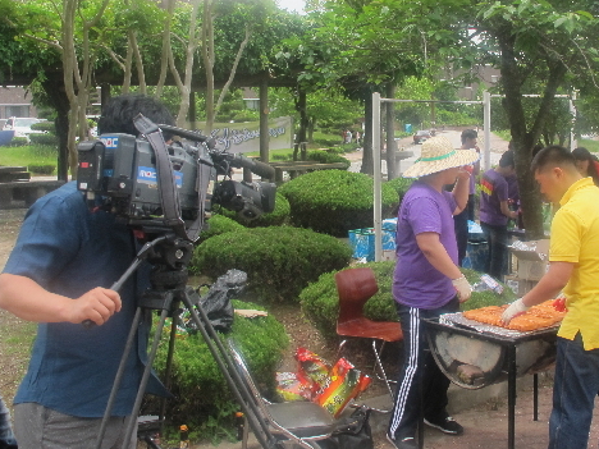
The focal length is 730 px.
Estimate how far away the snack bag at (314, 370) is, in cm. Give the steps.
Endpoints: (297, 348), (323, 387)
Actual span ≈ 30.0 cm
Apparent span = √((323 − 297)² + (387 − 348)²) = 47 px
Distance = focal length × actual span / apparent span = 730 × 30.0 / 47 = 466.0 cm
